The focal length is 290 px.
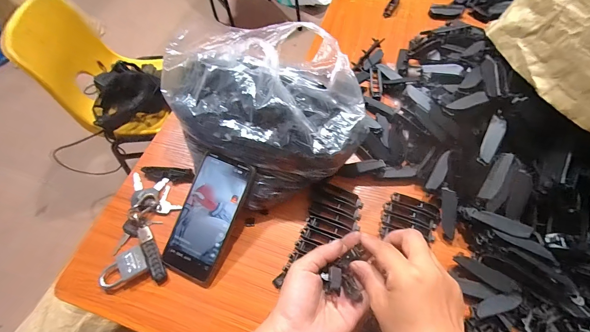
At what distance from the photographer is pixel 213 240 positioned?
380 mm

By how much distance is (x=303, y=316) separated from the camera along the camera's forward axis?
260 mm

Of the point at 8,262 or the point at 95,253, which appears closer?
the point at 95,253

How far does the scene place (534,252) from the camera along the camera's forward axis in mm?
343

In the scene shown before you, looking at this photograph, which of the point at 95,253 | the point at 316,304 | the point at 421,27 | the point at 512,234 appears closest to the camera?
the point at 316,304

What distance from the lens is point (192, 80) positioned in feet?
1.345

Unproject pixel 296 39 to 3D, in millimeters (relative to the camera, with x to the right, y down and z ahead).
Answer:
(7, -696, 1577)

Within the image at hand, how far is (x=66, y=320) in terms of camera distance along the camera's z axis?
59.3cm

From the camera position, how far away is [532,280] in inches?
13.32

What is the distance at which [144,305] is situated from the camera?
37.0 cm

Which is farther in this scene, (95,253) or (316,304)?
(95,253)

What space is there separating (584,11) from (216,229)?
1.521 feet

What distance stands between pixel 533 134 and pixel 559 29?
0.127 meters

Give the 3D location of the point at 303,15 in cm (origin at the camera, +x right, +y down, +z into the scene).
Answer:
(4.8, -90.4, 172.5)

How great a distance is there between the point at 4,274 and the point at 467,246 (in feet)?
5.159

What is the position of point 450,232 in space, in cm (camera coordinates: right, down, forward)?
(21.3, 9.2, 39.3)

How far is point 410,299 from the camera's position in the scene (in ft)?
0.761

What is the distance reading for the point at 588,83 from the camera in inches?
11.17

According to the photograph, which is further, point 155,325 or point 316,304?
point 155,325

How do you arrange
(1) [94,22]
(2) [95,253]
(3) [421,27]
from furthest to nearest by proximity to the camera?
(1) [94,22], (3) [421,27], (2) [95,253]

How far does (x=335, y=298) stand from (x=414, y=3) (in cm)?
69.8

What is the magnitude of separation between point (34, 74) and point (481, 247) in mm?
1026

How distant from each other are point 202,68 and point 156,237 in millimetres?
248
